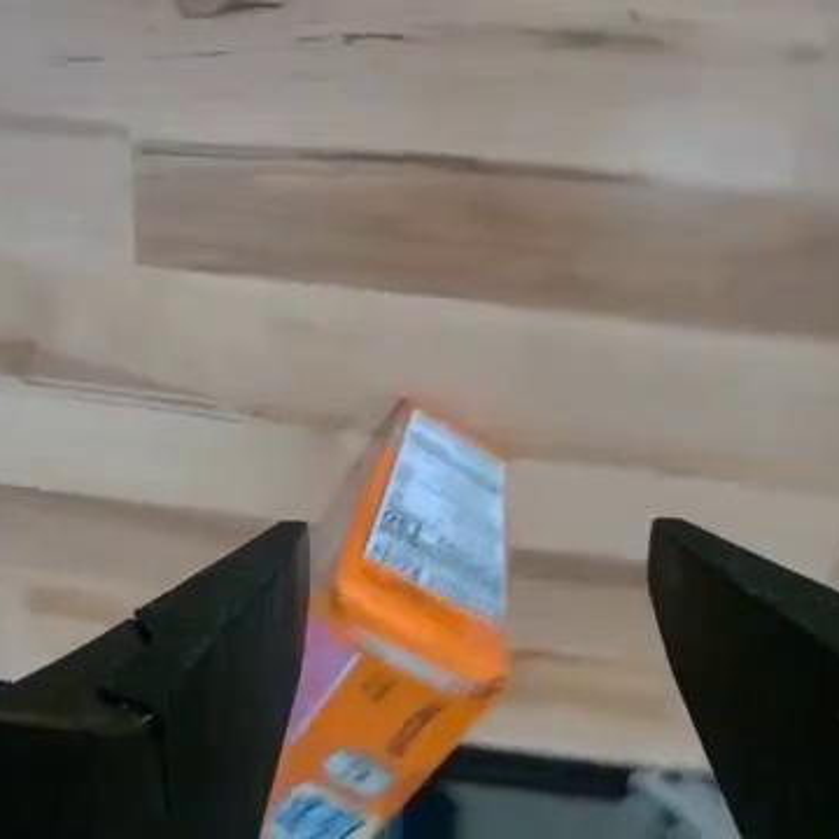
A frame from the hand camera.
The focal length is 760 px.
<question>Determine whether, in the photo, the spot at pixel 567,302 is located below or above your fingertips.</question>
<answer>above</answer>
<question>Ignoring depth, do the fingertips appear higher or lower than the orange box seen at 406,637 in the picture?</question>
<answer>higher</answer>
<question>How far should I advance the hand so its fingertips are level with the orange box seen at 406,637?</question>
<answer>2.9 cm</answer>
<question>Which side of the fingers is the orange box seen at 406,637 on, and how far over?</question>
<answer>1.3 cm to the left</answer>
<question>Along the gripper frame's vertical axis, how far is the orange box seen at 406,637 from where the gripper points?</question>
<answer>3.7 cm down</answer>
